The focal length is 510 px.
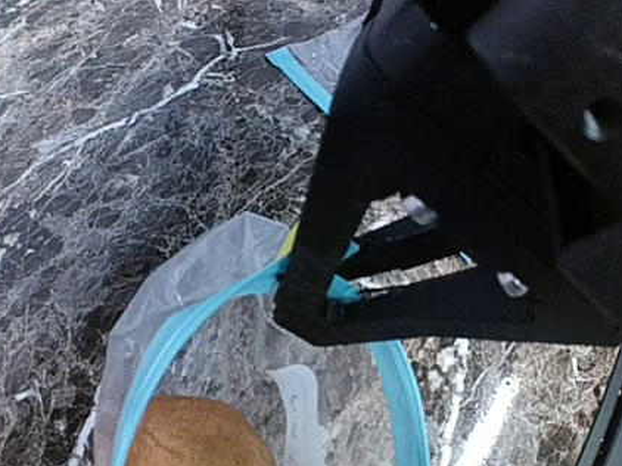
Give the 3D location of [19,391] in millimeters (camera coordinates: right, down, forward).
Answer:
(-147, 78, 217)

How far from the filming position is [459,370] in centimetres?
25.2

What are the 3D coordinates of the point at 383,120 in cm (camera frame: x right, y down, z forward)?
(0.9, -1.4, 6.1)

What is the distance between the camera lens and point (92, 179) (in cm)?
28.3

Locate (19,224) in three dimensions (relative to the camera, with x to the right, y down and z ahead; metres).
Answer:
(-0.170, -0.007, 0.262)

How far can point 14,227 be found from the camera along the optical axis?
260 mm

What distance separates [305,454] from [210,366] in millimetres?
63

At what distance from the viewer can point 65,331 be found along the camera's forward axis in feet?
0.775

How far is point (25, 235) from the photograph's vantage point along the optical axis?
259mm

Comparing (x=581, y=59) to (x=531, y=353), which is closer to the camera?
(x=581, y=59)

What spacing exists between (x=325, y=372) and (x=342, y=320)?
0.456ft

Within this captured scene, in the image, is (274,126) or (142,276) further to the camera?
(274,126)

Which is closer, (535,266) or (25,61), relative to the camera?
(535,266)

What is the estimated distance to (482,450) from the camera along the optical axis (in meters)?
0.231

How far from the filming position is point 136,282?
0.255 metres

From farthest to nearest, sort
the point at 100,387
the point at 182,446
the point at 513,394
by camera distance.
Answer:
the point at 513,394 → the point at 100,387 → the point at 182,446

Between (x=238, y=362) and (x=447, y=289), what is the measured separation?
0.539 feet

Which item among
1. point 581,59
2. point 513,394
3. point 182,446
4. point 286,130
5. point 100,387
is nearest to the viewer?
point 581,59

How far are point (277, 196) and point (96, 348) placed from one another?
131 mm

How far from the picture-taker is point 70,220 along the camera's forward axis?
10.53 inches

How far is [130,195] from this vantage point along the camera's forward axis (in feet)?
0.920

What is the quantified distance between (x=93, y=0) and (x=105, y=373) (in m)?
0.313
